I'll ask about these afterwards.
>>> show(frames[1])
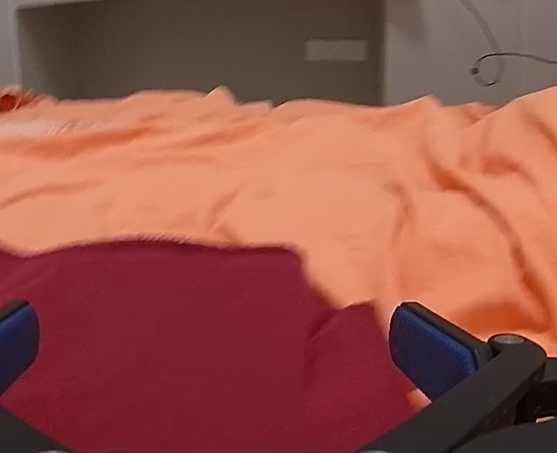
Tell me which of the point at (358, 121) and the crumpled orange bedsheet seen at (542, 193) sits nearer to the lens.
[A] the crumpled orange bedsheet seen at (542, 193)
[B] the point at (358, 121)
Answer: A
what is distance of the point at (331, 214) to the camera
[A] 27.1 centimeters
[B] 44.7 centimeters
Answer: B
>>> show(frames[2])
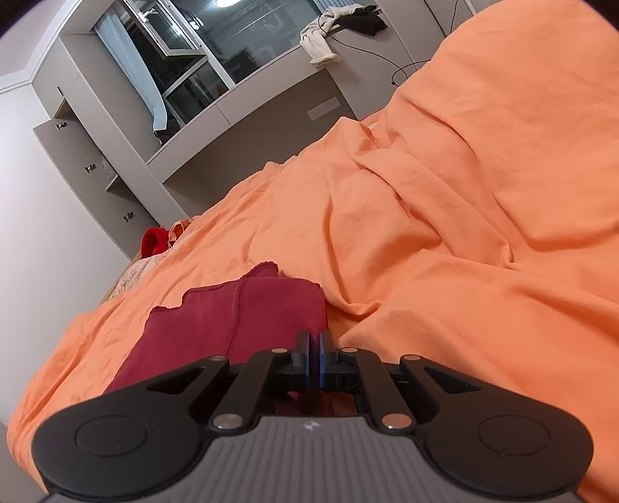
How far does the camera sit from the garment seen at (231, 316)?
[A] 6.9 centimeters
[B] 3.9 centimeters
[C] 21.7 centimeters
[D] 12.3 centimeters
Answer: C
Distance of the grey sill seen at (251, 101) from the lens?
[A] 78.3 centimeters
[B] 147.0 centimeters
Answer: B
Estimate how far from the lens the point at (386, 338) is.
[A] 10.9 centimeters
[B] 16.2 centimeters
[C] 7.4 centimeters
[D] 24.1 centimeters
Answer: B
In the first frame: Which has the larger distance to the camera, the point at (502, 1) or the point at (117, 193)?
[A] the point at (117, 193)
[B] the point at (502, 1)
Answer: B
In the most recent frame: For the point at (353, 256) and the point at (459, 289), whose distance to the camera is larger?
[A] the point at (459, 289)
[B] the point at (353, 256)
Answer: B
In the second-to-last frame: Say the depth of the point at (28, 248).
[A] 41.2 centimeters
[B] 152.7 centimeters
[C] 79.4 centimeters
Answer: A
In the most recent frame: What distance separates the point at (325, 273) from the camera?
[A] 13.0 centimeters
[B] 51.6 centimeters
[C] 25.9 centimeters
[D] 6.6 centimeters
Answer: C
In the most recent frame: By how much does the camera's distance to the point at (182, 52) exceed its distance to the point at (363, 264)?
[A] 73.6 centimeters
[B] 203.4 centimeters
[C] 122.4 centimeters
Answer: C
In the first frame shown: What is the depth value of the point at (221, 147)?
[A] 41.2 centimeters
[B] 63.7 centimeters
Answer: B
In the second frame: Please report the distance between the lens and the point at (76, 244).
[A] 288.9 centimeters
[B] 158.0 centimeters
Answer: B
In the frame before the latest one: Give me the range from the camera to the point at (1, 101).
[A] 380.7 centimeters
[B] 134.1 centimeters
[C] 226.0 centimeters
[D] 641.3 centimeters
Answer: B
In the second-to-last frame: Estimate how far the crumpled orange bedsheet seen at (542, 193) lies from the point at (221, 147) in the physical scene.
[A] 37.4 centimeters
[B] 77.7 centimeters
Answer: A
